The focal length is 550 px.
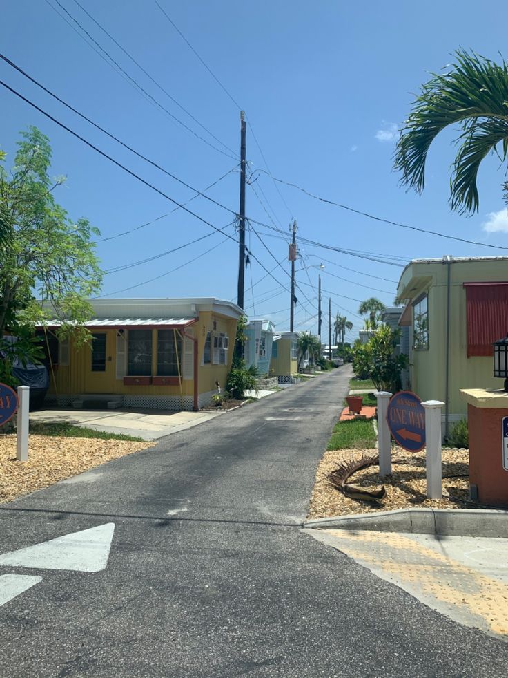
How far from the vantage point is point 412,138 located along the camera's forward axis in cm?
757

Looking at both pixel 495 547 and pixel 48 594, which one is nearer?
pixel 48 594

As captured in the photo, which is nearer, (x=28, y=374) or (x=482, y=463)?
(x=482, y=463)

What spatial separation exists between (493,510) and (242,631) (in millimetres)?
3466

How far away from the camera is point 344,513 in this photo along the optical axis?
20.3 ft

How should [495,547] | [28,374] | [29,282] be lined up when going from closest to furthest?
1. [495,547]
2. [29,282]
3. [28,374]

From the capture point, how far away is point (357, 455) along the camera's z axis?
370 inches

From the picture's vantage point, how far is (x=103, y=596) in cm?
414

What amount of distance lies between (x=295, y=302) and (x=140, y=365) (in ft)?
83.3

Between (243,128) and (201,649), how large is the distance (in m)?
21.5

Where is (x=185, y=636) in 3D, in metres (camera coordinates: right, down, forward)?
(-0.44, 1.92, 3.56)

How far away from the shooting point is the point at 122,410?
1709 centimetres

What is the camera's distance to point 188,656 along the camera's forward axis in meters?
3.33

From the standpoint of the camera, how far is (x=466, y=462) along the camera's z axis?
8352 millimetres

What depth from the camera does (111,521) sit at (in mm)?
6016

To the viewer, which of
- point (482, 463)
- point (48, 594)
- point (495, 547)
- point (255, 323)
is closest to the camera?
point (48, 594)

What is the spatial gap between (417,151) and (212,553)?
5900mm

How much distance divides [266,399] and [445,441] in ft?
40.0

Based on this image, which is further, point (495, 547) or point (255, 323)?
point (255, 323)

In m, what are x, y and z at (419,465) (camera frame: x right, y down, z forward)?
(2.48, 1.90, 8.27)

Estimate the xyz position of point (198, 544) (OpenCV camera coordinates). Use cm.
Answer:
(-53, 197, 529)

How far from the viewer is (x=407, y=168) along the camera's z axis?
25.6 feet

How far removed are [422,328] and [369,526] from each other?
742 centimetres
